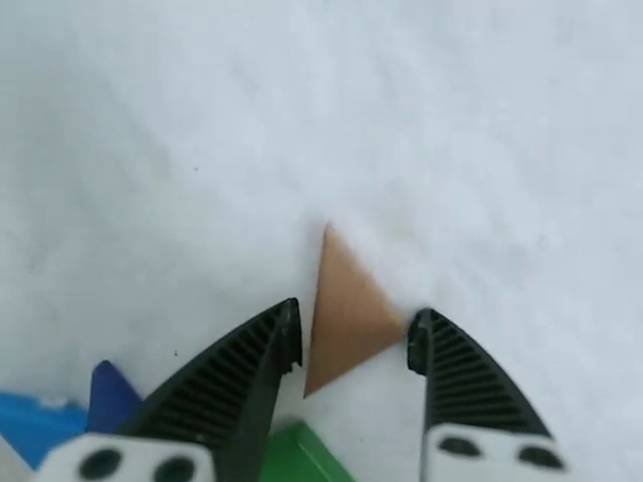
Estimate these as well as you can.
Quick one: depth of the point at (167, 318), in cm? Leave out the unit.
12.6

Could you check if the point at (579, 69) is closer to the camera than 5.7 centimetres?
No.

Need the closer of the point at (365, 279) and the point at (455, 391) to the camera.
point at (455, 391)

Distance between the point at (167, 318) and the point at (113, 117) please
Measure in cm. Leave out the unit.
5.4

